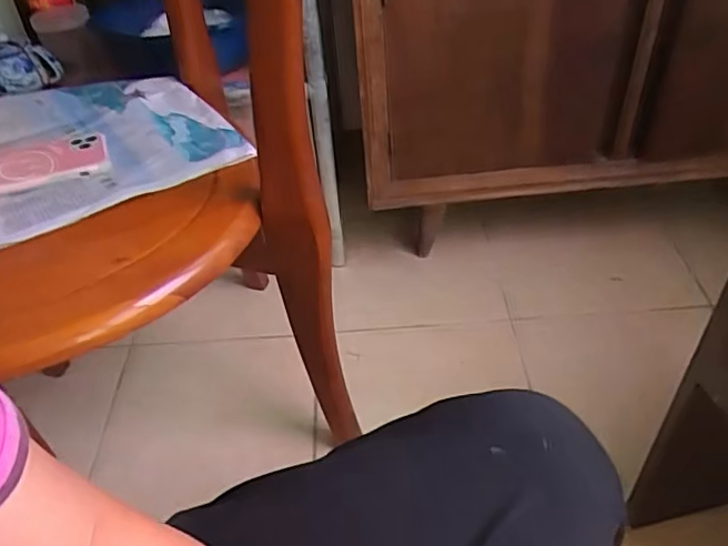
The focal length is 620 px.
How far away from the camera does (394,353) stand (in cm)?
95.9

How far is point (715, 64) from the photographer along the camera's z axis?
0.807 m

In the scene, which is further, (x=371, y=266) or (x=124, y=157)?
(x=371, y=266)

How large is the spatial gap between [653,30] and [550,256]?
0.378 m

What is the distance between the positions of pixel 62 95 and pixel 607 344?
2.733 ft

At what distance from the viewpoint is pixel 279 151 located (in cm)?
54.7

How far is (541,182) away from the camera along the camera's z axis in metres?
0.950

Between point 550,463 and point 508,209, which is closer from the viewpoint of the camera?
point 550,463

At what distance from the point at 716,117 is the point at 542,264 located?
32.0 centimetres

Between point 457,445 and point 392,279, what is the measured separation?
28.46 inches

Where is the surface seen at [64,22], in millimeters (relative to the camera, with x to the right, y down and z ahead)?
(-447, -374, 906)

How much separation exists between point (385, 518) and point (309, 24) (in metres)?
0.654

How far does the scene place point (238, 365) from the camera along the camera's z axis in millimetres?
957

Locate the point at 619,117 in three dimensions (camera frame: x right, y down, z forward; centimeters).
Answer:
(36.4, -22.3, 90.1)

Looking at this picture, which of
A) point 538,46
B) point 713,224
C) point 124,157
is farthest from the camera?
point 713,224

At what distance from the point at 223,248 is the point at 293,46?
0.584 ft

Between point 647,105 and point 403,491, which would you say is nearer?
point 403,491

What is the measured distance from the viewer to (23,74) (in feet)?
2.948

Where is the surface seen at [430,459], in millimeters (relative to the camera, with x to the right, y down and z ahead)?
(35, 101, 337)

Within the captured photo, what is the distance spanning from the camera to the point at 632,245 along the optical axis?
1.045m

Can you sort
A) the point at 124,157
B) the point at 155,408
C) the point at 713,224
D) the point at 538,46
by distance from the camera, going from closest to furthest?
the point at 124,157
the point at 538,46
the point at 155,408
the point at 713,224

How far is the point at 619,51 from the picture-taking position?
826 millimetres

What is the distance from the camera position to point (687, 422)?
1.802ft
